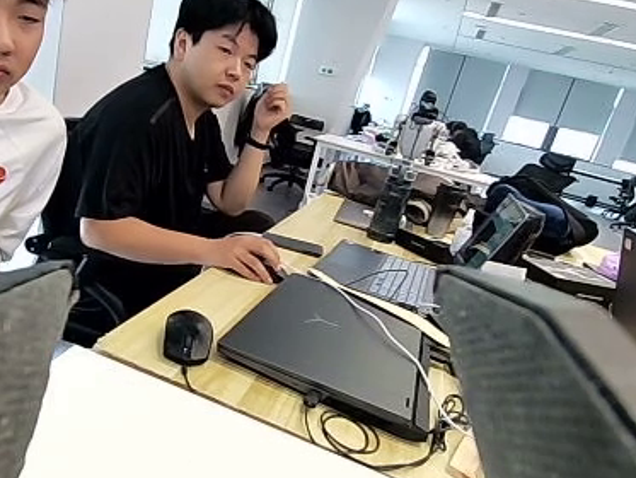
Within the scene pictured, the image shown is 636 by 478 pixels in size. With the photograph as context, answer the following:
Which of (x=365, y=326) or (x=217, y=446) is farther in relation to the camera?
(x=365, y=326)

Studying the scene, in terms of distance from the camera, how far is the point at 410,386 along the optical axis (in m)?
0.68

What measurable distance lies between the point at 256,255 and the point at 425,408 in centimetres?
46.0

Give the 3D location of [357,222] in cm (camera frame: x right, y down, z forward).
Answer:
(11.9, -5.1, 164.1)

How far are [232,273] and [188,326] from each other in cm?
33.1

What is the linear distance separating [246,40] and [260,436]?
78.3cm

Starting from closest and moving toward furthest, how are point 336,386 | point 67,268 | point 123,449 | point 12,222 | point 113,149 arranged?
point 67,268 → point 123,449 → point 336,386 → point 12,222 → point 113,149

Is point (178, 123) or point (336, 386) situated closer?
point (336, 386)

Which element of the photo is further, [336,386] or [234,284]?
[234,284]

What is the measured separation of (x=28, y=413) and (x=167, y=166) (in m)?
1.02

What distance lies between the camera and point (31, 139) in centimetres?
76.2

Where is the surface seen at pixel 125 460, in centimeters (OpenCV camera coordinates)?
(-17.5, 20.1, 44.5)

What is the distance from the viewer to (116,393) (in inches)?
20.94

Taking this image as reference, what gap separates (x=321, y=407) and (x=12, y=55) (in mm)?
567

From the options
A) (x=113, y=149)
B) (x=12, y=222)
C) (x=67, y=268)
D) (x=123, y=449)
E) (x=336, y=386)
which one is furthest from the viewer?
(x=113, y=149)

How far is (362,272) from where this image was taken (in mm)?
1149

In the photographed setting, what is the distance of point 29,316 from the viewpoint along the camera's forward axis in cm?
7.7

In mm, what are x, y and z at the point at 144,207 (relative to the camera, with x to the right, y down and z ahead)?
(-356, -66, 1027)

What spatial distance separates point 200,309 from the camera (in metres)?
0.79

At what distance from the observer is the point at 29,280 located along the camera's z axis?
0.08 m

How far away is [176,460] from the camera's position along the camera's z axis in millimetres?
462

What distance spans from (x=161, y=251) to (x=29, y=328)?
0.92 m

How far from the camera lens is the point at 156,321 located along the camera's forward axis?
70.9 cm
